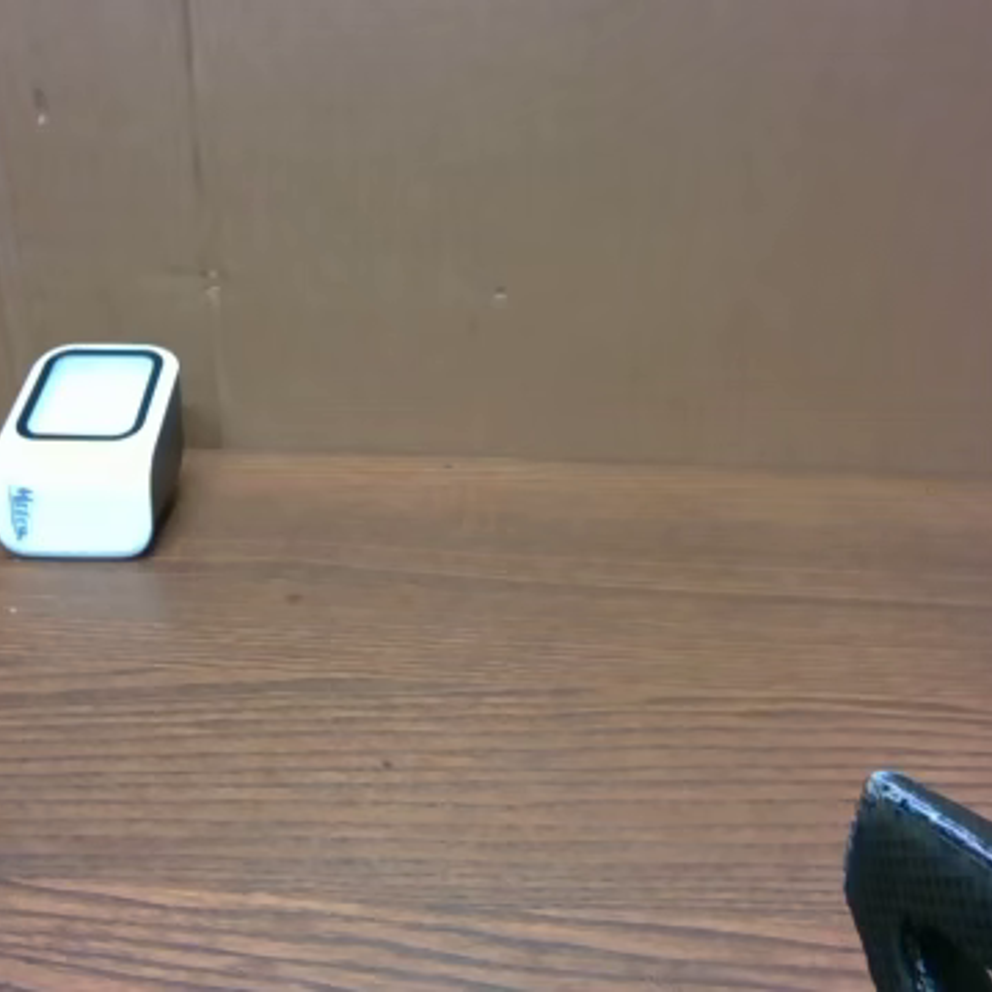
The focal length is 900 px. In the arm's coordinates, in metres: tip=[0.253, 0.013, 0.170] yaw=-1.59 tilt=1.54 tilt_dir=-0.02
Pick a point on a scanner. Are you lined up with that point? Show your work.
Scanner: pixel (89, 450)
Where the gripper would land if lowered vertically: below the image
Offset right in the image: about -0.175 m
Offset up in the image: about 0.377 m
Image right, in the arm's axes = (cos(yaw), sin(yaw)) = (cos(-1.59), sin(-1.59)) = (-0.019, -1.000)
Image up, in the arm's axes = (-sin(yaw), cos(yaw)) = (1.000, -0.019)
Move = offset right * image right + offset up * image up = -0.175 * (-0.019, -1.000) + 0.377 * (1.000, -0.019) = (0.380, 0.168) m
New position = tip + move = (0.253, 0.013) + (0.380, 0.168) = (0.633, 0.181) m
Length of the move = sqrt(0.380^2 + 0.168^2) = 0.415 m
Lined up (within 0.02 m)? 0.415 >= 0.02, so no
